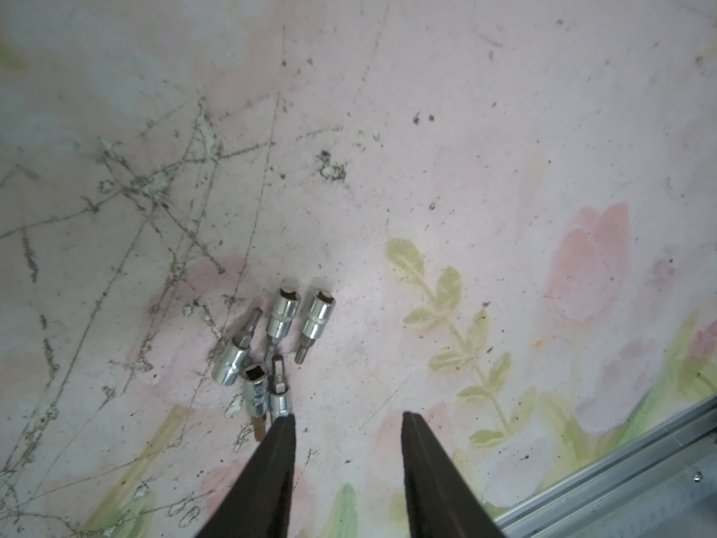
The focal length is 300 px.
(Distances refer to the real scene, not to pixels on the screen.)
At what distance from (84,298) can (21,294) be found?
0.063 feet

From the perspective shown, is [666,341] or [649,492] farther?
[649,492]

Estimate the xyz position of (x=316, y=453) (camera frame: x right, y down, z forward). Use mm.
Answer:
(-24, 95, 167)

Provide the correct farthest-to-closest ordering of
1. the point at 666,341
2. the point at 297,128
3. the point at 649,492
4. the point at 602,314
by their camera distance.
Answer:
the point at 649,492
the point at 666,341
the point at 602,314
the point at 297,128

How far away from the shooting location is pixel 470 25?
113 mm

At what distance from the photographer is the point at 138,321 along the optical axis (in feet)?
0.389

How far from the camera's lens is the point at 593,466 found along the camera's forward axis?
0.242m

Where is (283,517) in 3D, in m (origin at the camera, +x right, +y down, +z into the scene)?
(-0.020, 0.063, 0.082)

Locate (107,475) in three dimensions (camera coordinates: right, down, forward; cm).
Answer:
(-11.7, 9.0, 13.9)

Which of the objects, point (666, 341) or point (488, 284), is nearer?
point (488, 284)

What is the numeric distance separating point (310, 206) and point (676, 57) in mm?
178

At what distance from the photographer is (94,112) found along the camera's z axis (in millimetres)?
92

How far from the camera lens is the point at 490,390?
185 millimetres

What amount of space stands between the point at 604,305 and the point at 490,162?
0.120 m

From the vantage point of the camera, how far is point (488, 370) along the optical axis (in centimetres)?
17.8

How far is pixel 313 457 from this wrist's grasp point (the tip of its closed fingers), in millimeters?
88

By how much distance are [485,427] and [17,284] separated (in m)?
0.238

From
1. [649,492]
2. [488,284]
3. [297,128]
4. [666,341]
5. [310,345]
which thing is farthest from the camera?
[649,492]

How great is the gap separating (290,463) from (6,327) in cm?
11.6

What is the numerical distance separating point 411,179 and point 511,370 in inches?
5.02

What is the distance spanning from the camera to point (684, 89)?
14.6 cm

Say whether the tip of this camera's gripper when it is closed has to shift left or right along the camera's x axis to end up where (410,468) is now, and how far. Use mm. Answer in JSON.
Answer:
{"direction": "right", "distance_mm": 18}

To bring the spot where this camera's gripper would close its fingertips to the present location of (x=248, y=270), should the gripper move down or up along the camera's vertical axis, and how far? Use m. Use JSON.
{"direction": "up", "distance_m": 0.048}

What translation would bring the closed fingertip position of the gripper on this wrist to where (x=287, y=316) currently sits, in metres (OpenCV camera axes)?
(-0.026, -0.030, 0.027)

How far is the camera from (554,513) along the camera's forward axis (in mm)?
251

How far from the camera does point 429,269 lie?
5.71 inches

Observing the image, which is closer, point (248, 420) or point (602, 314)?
point (248, 420)
